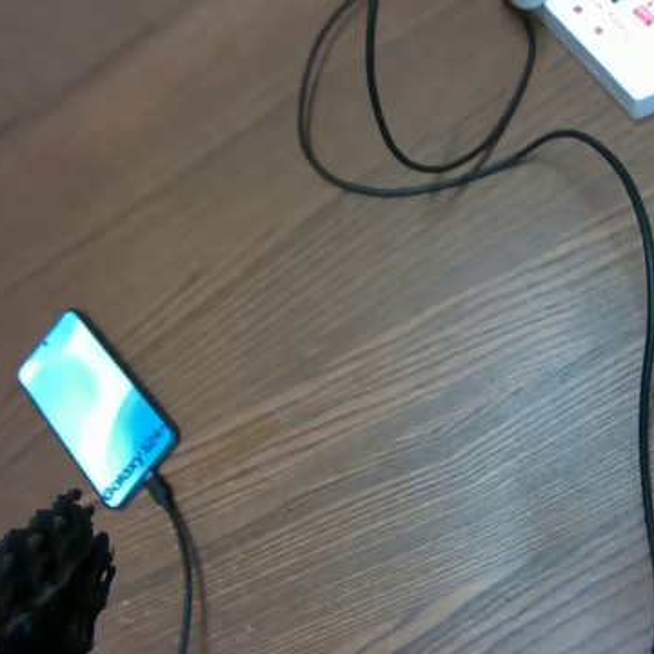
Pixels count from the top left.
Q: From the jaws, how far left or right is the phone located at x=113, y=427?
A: Just about 0.220 m to the left.
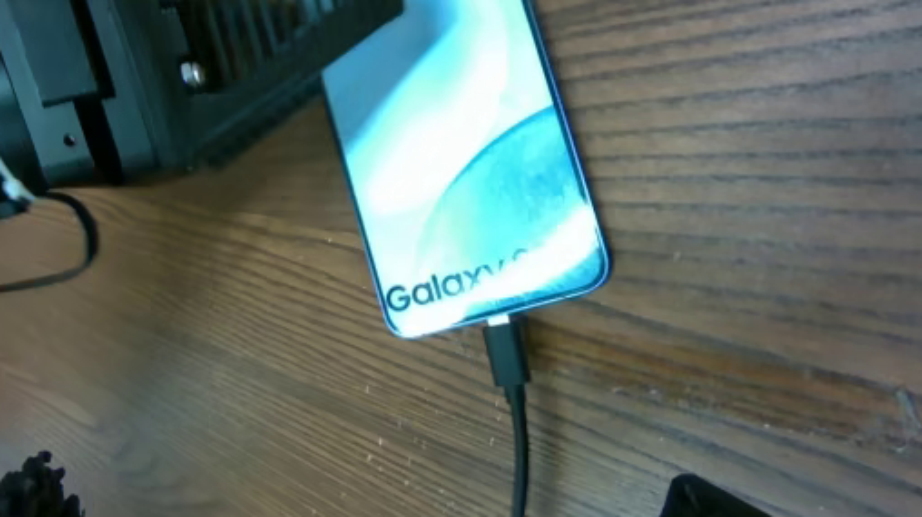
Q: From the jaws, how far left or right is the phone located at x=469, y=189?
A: Just about 0.030 m to the right.
